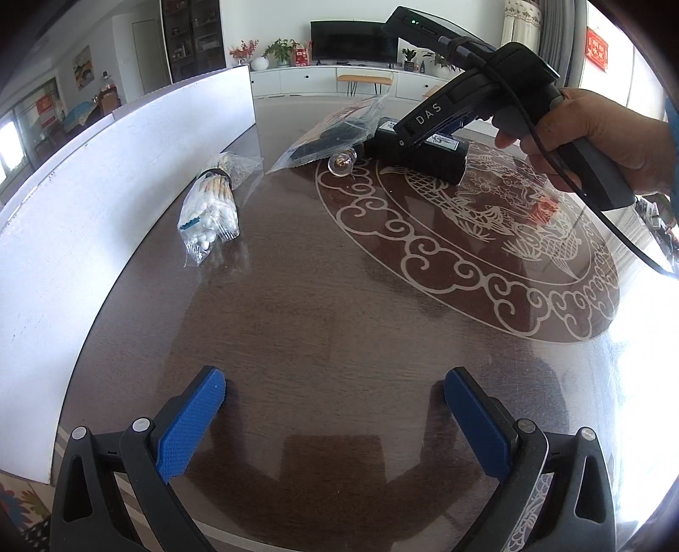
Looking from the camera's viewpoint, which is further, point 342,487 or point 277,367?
point 277,367

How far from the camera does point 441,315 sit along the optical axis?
133mm

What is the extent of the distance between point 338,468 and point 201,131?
306 millimetres

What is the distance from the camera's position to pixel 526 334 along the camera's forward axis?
4.89 inches

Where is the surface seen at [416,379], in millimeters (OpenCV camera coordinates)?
(40, 40, 114)

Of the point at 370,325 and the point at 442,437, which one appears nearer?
the point at 442,437

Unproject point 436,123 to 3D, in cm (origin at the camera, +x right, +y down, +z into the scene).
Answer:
(7.3, -12.0, 14.4)

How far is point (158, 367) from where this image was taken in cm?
11.5

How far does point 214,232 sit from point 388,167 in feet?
0.564

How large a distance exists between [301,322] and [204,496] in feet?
0.329

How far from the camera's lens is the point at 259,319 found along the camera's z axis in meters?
0.133

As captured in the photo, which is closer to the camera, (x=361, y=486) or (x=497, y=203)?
(x=361, y=486)

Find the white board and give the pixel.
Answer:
(106,178)

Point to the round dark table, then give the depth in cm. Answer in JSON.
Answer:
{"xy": [340, 323], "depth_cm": 13.1}

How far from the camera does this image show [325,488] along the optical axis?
0.282 feet

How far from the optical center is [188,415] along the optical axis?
0.073 meters

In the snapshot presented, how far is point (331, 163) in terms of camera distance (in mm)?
208

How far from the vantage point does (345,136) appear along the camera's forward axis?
0.197 m

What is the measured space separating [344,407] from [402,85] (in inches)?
116.09
